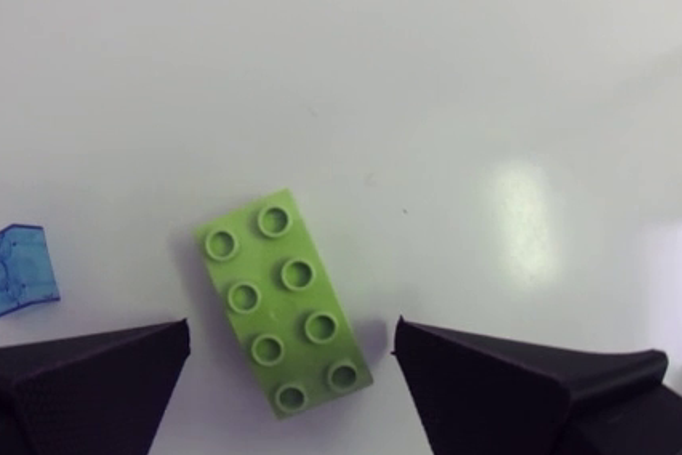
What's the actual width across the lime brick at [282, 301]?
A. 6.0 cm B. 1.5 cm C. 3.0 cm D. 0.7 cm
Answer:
C
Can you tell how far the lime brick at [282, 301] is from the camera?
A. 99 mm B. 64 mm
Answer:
A
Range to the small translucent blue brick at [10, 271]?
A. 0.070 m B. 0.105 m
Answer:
B
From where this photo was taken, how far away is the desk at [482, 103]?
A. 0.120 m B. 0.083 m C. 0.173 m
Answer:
A
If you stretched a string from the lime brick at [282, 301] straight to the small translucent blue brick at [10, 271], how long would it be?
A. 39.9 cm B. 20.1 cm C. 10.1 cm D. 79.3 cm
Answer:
C
